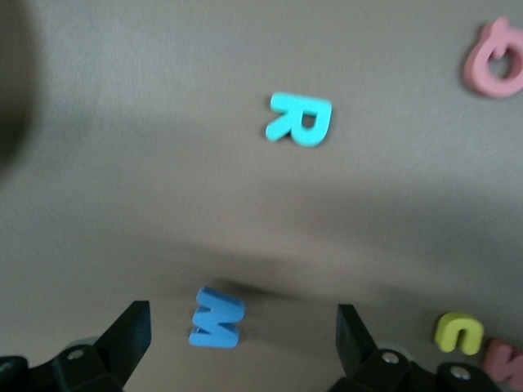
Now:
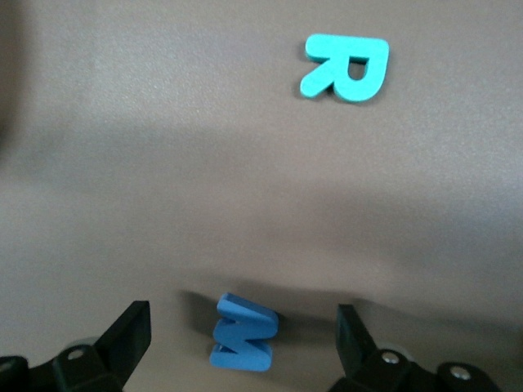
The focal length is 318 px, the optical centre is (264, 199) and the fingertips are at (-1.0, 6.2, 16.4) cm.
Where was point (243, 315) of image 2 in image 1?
[217, 304]
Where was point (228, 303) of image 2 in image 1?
[205, 295]
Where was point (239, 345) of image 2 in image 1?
[213, 328]
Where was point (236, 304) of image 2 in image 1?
[212, 296]
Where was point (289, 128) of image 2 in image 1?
[257, 160]
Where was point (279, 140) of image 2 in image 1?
[249, 169]
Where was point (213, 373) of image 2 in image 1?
[191, 350]
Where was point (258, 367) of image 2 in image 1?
[227, 345]
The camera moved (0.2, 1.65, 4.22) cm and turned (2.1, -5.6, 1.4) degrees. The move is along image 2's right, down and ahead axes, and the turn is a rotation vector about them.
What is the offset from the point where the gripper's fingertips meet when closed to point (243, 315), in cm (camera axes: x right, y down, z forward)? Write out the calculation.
Match in image 1: (217, 304)
Lens distortion: small
With the camera's turn undone = (217, 304) rotated by (-2.1, 5.6, -1.4) degrees = (251, 317)
Disparity in x = 251 - 243 = 8 px, too small to triangulate
Depth: about 15.6 cm
Right of the camera = (x - centre x) * depth / focal length = (243 - 264) * 15.6 / 318 = -1.0 cm
Down from the camera = (y - centre y) * depth / focal length = (315 - 199) * 15.6 / 318 = 5.7 cm
From the fingertips = (right, down, depth) - fingertips = (-1.0, 5.7, 15.6) - (-1.0, 6.2, 16.4) = (0.0, -0.5, -0.8) cm
Is that point where the fingertips would close? yes
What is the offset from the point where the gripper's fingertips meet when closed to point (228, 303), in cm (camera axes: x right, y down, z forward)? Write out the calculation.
Match in image 1: (205, 295)
Lens distortion: small
With the camera's turn undone = (205, 295) rotated by (-2.1, 5.6, -1.4) degrees = (239, 308)
Disparity in x = 239 - 228 = 11 px
Pixels from centre = 239 - 264 = -25 px
Depth = (focal length * move right - pixels from centre * move ahead) / disparity = (318 * 0.2 - (-25) * 4.22) / 11 = (63.6 - (-105.5)) / 11 = 169.1 / 11 = 15.4 cm
Right of the camera = (x - centre x) * depth / focal length = (228 - 264) * 15.4 / 318 = -1.7 cm
Down from the camera = (y - centre y) * depth / focal length = (303 - 199) * 15.4 / 318 = 5.0 cm
From the fingertips = (right, down, depth) - fingertips = (-1.7, 5.0, 15.4) - (-1.0, 6.2, 16.4) = (-0.7, -1.2, -1.0) cm
Is that point where the fingertips would close? maybe
